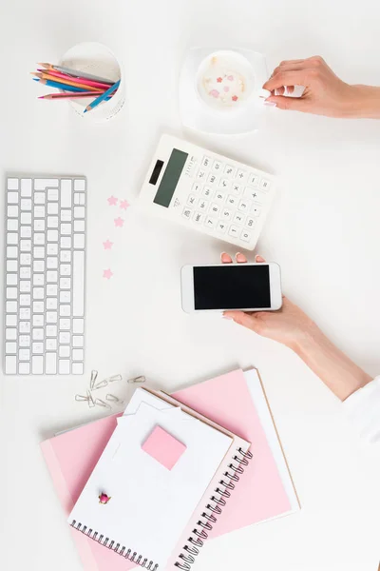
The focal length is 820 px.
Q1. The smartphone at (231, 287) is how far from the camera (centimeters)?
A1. 109.7

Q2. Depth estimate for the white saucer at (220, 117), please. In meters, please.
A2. 1.108

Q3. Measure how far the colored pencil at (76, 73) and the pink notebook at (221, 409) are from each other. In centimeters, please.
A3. 48.8

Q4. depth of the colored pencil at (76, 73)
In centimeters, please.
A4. 105.1

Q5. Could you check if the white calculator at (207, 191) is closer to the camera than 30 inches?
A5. no

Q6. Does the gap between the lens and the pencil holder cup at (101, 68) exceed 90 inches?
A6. no

